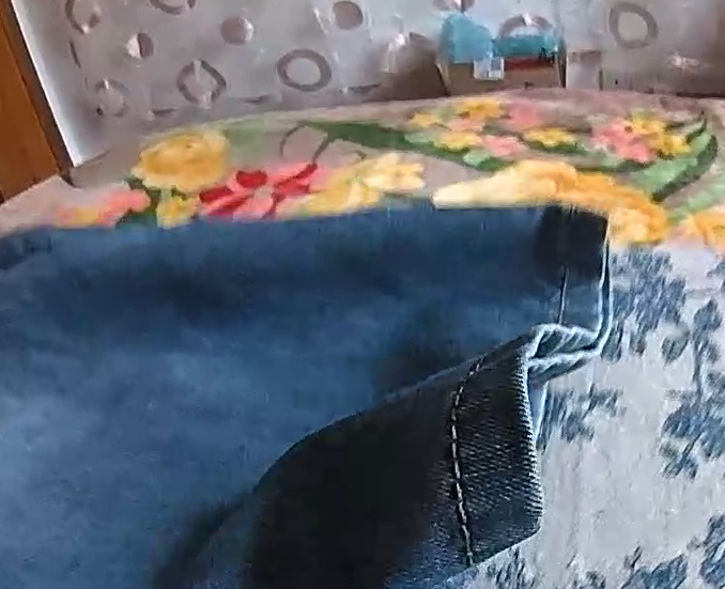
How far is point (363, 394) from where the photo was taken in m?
0.200

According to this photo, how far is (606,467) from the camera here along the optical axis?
0.637 ft

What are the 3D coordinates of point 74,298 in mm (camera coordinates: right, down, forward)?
(-101, -3, 218)

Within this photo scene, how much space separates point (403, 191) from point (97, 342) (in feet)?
2.435

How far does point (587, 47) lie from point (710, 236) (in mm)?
1147

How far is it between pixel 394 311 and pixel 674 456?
4.08 inches

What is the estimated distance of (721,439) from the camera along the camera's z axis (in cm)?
19.3

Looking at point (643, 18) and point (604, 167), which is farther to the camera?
point (643, 18)

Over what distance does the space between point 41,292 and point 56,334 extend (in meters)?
0.018

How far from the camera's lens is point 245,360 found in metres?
0.209

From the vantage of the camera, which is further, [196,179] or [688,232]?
[196,179]

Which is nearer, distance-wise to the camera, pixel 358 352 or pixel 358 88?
pixel 358 352

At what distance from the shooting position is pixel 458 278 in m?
0.216

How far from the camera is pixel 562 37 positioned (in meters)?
1.693

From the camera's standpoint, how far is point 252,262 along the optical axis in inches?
8.50

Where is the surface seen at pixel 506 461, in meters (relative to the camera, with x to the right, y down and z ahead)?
(0.025, 0.028, 0.109)

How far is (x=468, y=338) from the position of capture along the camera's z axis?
0.684 ft

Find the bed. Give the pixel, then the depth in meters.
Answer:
(718,474), 0.184 meters
